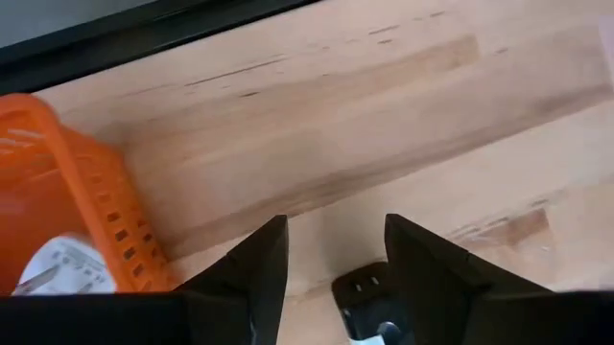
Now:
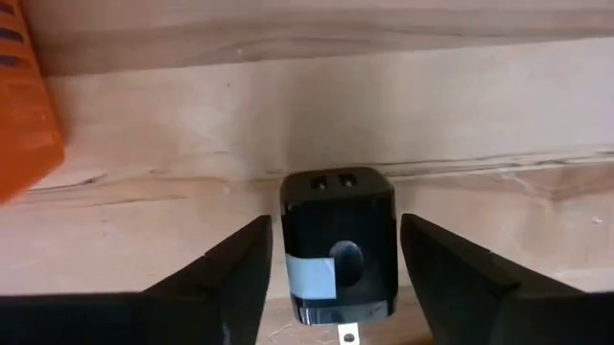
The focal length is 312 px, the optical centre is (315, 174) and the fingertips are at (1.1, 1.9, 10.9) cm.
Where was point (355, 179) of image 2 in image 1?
[378, 276]
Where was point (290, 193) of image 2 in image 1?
[343, 298]
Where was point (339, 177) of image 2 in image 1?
[366, 278]
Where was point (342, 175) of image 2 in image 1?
[367, 276]
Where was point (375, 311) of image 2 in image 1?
out of view
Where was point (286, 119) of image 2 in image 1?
[322, 244]
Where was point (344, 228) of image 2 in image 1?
[381, 314]
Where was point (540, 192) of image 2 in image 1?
[500, 242]
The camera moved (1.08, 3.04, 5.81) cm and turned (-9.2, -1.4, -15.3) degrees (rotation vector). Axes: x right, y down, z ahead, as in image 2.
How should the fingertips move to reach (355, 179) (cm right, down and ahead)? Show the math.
Match in image 1: (378, 276)
Lens distortion: small
With the camera's turn undone = (378, 276) rotated by (9.2, 1.4, 15.3) degrees = (361, 237)
Shift in y = 237 - 179 = 58 px
Pixels from centre = 237 - 174 = 63 px
Depth = (focal length * move down - pixels from centre * move ahead) / shift = (312 * 3.04 - 63 * 5.81) / 58 = (948.48 - 366.03) / 58 = 582.45 / 58 = 10.0 cm
Right of the camera = (x - centre x) * depth / focal length = (355 - 315) * 10.0 / 312 = 1.3 cm
Down from the camera = (y - centre y) * depth / focal length = (179 - 174) * 10.0 / 312 = 0.2 cm
Offset = (right, down, depth) - fingertips = (1.3, 0.2, 10.0) - (1.1, 1.9, 10.9) = (0.2, -1.7, -0.9) cm
If I closed now, would that point be between the fingertips? no
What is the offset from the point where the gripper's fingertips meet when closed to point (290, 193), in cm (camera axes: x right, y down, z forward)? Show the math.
Match in image 1: (343, 298)
Lens distortion: small
With the camera's turn undone = (343, 298) rotated by (9.2, 1.4, 15.3) degrees = (323, 247)
Shift in y = 247 - 193 = 54 px
Pixels from centre = 247 - 174 = 73 px
Depth = (focal length * move down - pixels from centre * move ahead) / shift = (312 * 3.04 - 73 * 5.81) / 54 = (948.48 - 424.13) / 54 = 524.35 / 54 = 9.7 cm
Right of the camera = (x - centre x) * depth / focal length = (290 - 315) * 9.7 / 312 = -0.8 cm
Down from the camera = (y - centre y) * depth / focal length = (193 - 174) * 9.7 / 312 = 0.6 cm
Offset = (right, down, depth) - fingertips = (-0.8, 0.6, 9.7) - (1.1, 1.9, 10.9) = (-1.9, -1.3, -1.2) cm
If I closed now, would that point be between the fingertips? maybe
